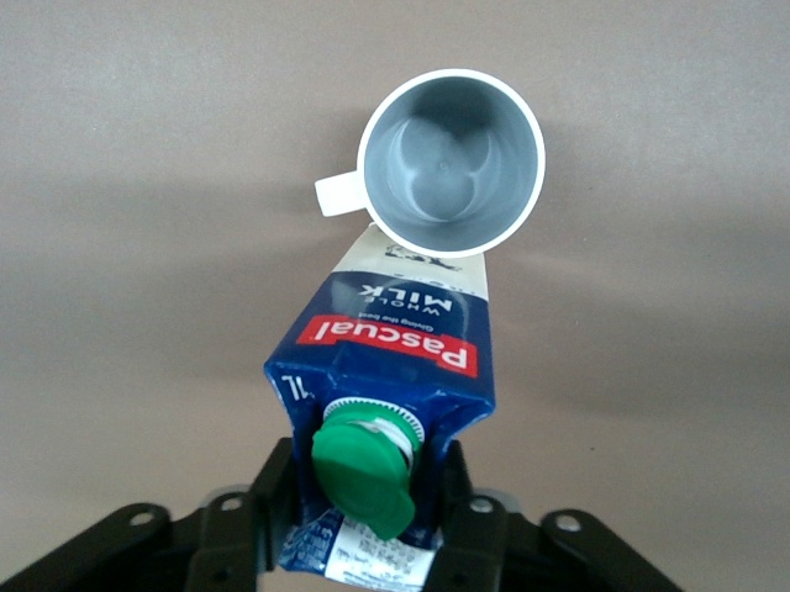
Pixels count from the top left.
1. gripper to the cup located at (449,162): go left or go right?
right
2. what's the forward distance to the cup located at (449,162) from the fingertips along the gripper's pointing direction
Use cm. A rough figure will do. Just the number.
15
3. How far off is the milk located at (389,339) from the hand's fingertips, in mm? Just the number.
51
